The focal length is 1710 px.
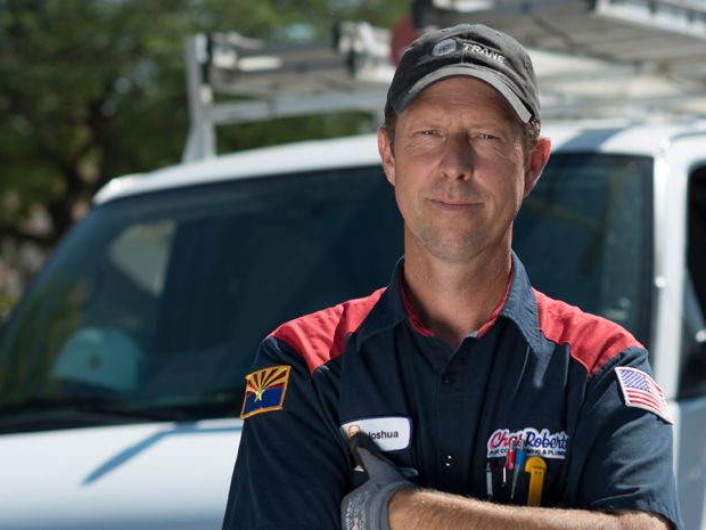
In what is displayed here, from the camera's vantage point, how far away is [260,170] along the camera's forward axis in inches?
181

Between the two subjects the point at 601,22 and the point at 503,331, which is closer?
the point at 503,331

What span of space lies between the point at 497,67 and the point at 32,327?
239 cm

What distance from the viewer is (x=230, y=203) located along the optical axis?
15.0 ft

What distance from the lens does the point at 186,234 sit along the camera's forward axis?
15.3 ft

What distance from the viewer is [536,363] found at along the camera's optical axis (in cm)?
246

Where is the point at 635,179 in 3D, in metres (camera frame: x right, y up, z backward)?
(0.67, 0.20, -4.03)

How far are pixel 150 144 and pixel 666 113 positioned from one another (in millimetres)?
13014

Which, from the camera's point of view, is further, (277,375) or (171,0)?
(171,0)

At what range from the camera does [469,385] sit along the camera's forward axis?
245 cm

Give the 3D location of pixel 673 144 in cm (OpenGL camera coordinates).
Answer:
(79, 30, -420)

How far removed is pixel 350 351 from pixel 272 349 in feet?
0.41

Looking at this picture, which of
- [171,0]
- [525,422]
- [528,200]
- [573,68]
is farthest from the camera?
[171,0]

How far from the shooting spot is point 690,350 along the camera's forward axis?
150 inches

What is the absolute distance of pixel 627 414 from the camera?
95.8 inches

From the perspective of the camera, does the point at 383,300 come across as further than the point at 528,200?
No

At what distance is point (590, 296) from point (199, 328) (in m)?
1.03

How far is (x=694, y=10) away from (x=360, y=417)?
2.85m

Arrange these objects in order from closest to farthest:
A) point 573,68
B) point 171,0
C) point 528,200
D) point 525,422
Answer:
point 525,422, point 528,200, point 573,68, point 171,0

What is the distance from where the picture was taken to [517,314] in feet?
8.19

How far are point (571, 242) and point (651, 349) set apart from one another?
407 mm

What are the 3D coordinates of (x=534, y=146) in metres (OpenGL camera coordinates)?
(0.27, 0.18, -2.52)

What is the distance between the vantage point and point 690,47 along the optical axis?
5.20 m
